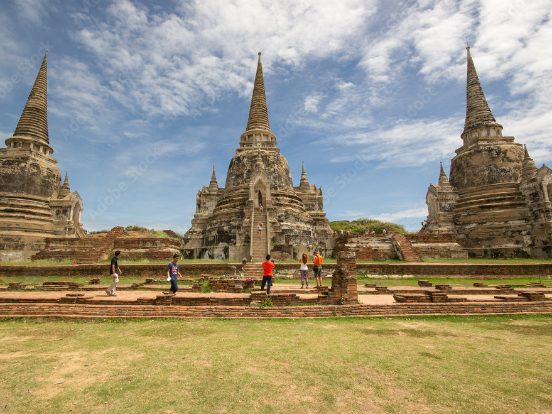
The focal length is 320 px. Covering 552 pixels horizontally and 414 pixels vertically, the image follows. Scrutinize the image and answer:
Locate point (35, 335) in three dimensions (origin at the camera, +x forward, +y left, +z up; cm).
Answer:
(596, 465, -249)

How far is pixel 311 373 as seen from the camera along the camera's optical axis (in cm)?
419

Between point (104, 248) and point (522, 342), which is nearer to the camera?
point (522, 342)

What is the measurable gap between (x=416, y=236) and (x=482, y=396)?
2103cm

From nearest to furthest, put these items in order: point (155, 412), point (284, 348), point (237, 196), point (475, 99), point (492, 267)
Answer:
1. point (155, 412)
2. point (284, 348)
3. point (492, 267)
4. point (237, 196)
5. point (475, 99)

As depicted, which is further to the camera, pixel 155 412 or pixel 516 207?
pixel 516 207

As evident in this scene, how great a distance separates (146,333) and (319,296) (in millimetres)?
4373

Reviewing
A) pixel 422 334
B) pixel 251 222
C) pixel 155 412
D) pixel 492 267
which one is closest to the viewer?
pixel 155 412

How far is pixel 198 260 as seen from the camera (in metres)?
19.7

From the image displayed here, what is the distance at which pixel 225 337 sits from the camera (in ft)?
19.5

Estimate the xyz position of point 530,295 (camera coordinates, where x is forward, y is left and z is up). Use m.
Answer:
(9.32, -7.15, -2.50)

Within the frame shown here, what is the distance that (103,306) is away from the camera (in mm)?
7797

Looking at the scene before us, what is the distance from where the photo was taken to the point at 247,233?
65.7 feet

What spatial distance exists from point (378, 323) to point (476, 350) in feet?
7.16

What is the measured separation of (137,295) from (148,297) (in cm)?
147

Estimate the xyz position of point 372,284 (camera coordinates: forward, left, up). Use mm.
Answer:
(12390, -3655, -2989)

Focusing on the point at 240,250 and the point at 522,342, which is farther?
the point at 240,250

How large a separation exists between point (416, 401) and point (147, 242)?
65.6ft

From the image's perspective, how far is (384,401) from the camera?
3.46 metres

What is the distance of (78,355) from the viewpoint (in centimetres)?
476

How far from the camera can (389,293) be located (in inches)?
433

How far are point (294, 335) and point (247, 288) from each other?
19.9 ft

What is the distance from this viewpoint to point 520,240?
2365cm
